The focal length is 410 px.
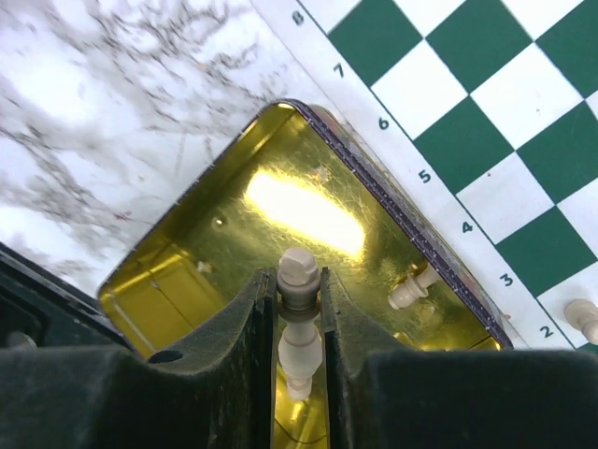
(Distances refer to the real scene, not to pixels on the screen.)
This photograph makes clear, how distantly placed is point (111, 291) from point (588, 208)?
10.49 inches

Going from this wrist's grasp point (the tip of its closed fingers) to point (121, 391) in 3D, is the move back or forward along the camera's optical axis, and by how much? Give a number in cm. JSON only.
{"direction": "back", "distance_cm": 11.5}

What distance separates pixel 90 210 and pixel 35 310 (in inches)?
4.31

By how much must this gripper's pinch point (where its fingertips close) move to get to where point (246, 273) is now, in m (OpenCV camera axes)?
(-0.034, 0.012, 0.116)

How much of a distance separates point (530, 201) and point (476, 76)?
0.071 meters

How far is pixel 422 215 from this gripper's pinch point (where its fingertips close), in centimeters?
10.3

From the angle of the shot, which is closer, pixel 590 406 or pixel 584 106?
pixel 590 406

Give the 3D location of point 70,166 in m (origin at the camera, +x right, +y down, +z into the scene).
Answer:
(-0.162, -0.042, 0.293)

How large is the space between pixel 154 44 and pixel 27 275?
217 mm

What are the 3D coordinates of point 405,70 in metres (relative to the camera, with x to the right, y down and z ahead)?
(0.057, -0.081, 0.212)

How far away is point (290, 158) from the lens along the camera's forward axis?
23.8cm

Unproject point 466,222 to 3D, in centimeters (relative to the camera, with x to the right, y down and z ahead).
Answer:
(9.2, -0.1, 21.8)

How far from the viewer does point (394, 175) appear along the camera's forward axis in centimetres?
22.5

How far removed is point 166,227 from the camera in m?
0.229

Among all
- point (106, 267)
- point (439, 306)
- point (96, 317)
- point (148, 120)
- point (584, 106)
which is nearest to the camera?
point (584, 106)

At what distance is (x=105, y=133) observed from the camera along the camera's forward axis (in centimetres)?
27.8

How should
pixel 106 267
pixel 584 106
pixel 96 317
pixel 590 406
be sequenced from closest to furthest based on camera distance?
1. pixel 590 406
2. pixel 584 106
3. pixel 106 267
4. pixel 96 317

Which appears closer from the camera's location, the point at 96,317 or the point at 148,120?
the point at 148,120

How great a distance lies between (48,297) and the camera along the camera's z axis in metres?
0.335

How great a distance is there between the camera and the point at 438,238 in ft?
0.736

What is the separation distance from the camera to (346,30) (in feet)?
0.709

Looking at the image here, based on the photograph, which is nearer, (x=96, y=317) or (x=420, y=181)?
(x=420, y=181)

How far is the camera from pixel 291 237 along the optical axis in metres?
0.250

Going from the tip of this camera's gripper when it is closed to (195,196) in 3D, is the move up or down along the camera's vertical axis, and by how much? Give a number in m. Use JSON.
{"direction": "up", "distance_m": 0.035}

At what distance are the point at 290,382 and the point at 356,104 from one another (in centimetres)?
14.7

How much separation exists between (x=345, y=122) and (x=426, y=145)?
0.047 meters

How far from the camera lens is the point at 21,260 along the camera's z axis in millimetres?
331
